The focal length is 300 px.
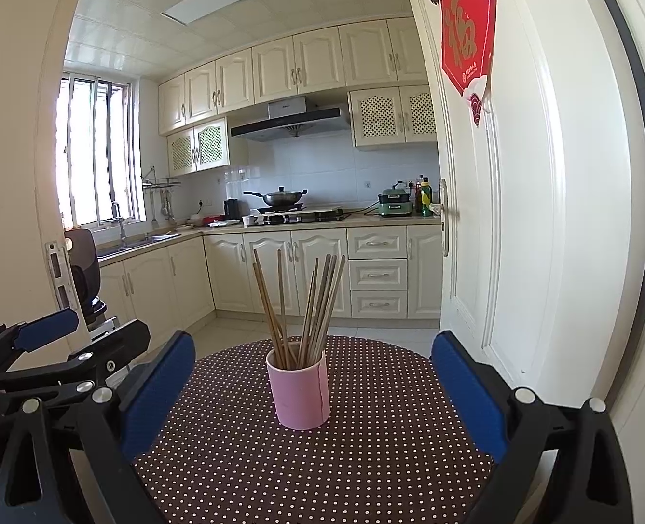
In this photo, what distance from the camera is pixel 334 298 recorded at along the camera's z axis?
1.412 feet

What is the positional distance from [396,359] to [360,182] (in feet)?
6.669

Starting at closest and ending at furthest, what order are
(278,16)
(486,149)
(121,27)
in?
1. (486,149)
2. (121,27)
3. (278,16)

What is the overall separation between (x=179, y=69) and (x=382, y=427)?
2985 mm

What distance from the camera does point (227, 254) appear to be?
2264 mm

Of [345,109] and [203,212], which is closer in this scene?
[345,109]

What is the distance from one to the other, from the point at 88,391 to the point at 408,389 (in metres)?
0.455

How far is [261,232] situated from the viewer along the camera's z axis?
84.12 inches

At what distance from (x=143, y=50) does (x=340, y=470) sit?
267.2 cm

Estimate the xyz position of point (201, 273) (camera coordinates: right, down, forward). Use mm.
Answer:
(-973, 101, 2269)

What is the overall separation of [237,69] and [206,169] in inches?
37.17

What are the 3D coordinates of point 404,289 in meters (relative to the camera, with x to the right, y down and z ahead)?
(0.556, 0.186, 1.958)

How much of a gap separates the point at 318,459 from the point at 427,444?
0.460 feet

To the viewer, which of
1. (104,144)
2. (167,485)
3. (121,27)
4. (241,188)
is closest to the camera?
(167,485)

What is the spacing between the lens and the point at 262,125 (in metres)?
2.026

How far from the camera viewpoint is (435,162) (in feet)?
7.014

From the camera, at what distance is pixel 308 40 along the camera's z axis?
5.905 feet

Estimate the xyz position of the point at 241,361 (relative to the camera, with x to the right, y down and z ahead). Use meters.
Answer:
(-0.159, 0.199, 0.557)

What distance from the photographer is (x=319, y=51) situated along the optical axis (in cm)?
181.1

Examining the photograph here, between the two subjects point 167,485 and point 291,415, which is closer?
point 167,485

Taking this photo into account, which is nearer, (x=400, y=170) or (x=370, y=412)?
(x=370, y=412)

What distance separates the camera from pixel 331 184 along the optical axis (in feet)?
7.985

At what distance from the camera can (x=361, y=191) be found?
2.388 meters
